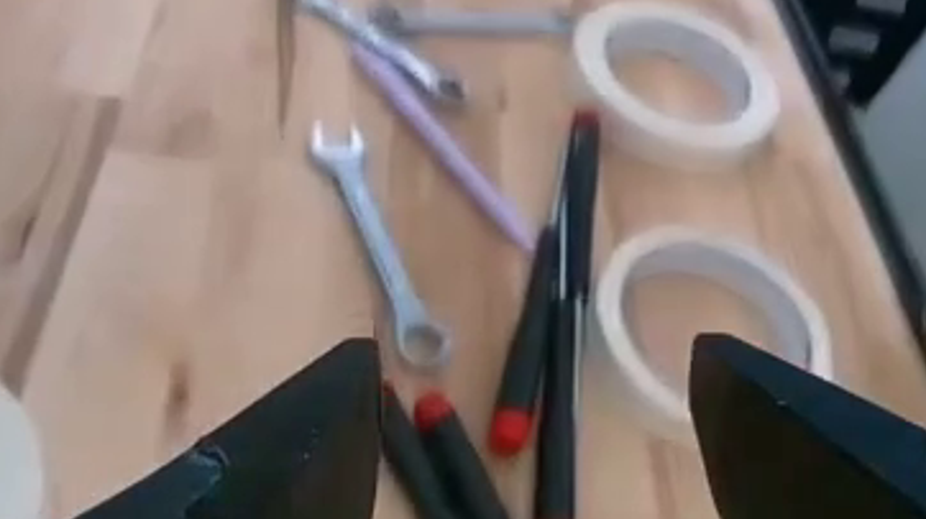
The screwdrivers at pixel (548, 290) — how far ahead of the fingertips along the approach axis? roughly 216 mm
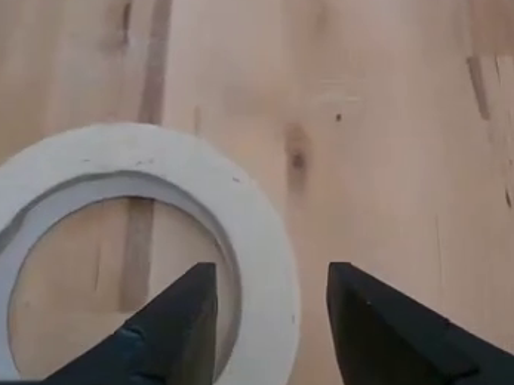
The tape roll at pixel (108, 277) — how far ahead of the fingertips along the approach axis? roughly 46 mm
